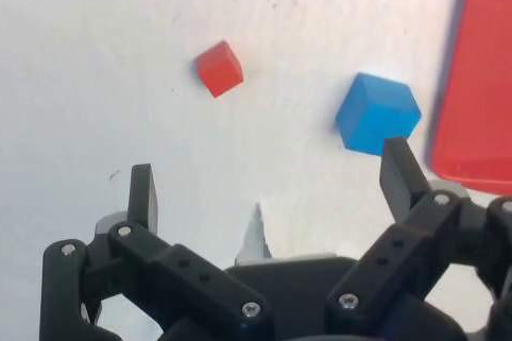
[request] What's the depth to the red tray at pixel (478, 90), in centimetres? Just the number.
[reply] 58.5
[request] Is the breadth of the small red block at pixel (219, 66) smaller than 2 centimetres? Yes or no?
[reply] no
[request] For my lab report, what is the width of the large blue block at pixel (377, 113), in centimetres? Just the number.
[reply] 7.3
